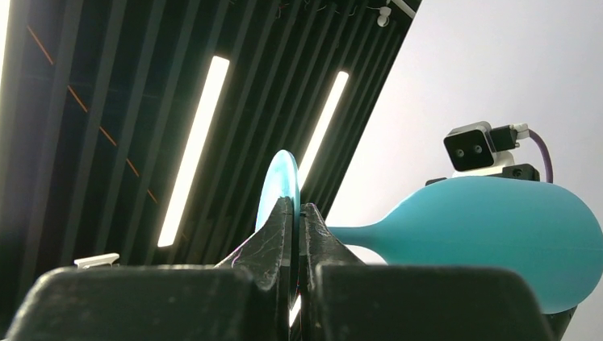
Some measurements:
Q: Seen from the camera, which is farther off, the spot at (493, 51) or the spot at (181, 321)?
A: the spot at (493, 51)
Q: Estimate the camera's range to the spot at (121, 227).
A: roughly 186.9 centimetres
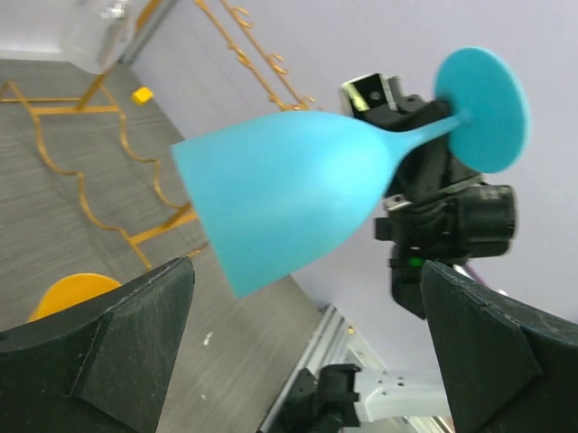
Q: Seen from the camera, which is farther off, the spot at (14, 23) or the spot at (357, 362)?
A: the spot at (357, 362)
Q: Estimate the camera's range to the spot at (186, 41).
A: roughly 83.3 centimetres
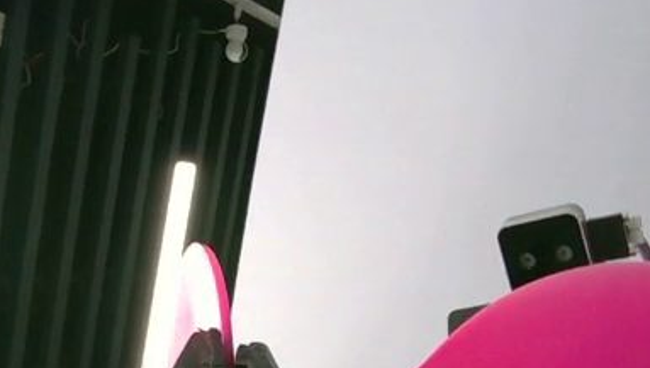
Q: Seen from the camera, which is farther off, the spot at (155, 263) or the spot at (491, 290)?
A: the spot at (155, 263)
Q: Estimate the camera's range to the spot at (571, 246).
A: roughly 38.4 centimetres
